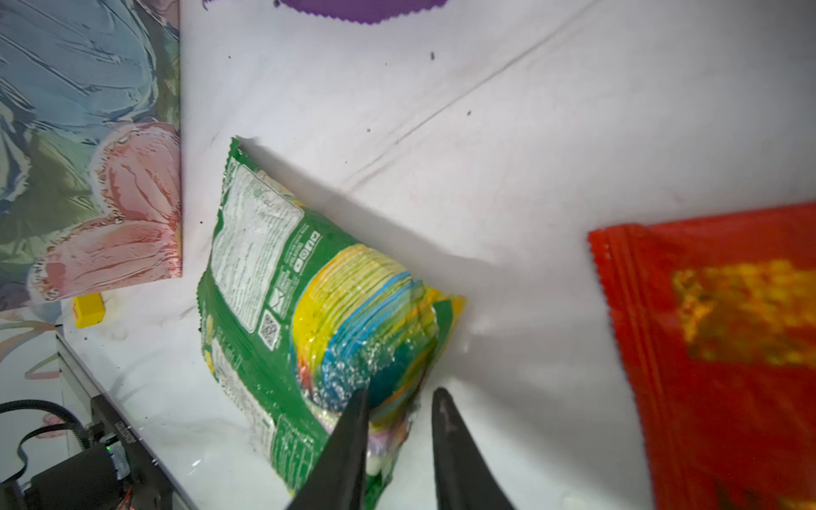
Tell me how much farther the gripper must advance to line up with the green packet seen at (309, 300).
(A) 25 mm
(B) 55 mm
A
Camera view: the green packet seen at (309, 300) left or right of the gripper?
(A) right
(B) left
B
